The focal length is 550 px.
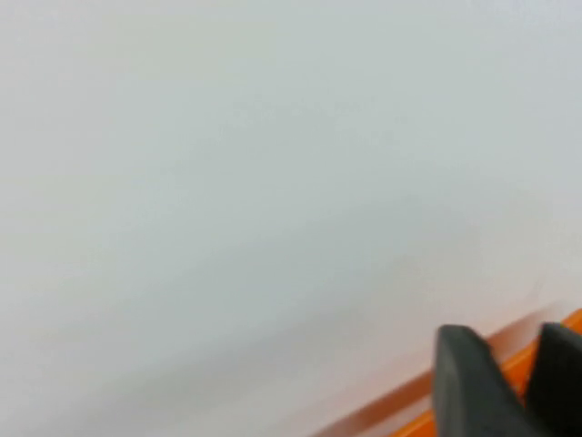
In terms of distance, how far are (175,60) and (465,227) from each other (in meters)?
0.208

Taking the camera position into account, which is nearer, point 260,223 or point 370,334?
point 260,223

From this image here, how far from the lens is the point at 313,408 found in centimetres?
37.6

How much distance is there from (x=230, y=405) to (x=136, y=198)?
0.154 metres

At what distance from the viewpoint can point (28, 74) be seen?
0.712 ft

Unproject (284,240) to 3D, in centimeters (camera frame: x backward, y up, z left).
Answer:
(-30.1, -0.8, 0.2)

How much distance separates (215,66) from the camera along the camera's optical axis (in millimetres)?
246

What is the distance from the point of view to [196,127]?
0.257 m

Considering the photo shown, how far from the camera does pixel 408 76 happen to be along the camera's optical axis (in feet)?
0.931

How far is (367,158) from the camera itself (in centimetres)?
29.8

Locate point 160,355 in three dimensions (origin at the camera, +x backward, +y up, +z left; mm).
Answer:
(-304, -71, 71)

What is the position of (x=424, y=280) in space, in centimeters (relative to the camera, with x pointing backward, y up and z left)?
(-35.8, -3.5, -8.8)

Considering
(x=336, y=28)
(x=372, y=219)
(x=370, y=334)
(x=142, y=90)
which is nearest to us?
(x=142, y=90)

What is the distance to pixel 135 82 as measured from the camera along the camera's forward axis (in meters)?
0.235

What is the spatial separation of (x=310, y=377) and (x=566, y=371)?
0.903 feet

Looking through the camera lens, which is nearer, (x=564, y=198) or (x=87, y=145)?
(x=87, y=145)

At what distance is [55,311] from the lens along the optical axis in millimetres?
271

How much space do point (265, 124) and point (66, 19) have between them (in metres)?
0.098

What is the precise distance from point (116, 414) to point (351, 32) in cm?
24.1

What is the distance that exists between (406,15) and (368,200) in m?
0.098

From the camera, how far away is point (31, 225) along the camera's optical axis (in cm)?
25.1

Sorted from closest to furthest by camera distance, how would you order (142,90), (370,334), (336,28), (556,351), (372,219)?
1. (556,351)
2. (142,90)
3. (336,28)
4. (372,219)
5. (370,334)

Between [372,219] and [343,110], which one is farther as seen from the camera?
[372,219]
